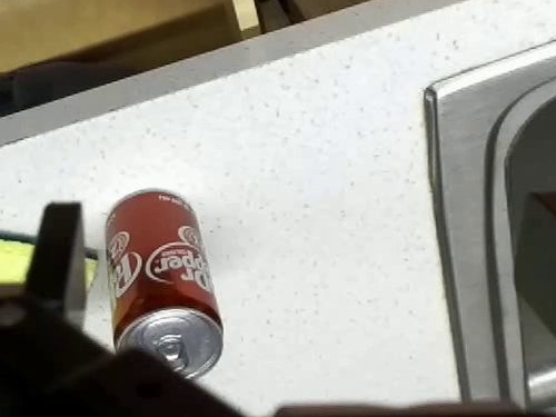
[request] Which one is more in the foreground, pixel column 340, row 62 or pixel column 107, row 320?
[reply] Pixel column 340, row 62, it seems.
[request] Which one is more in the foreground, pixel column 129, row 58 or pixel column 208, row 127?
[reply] Pixel column 208, row 127, it seems.
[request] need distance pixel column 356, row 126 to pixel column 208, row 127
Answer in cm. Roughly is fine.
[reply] Roughly 9 cm.
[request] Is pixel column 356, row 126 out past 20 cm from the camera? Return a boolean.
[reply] True
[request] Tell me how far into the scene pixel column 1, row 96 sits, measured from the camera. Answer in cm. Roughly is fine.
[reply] Pixel column 1, row 96 sits about 54 cm away.
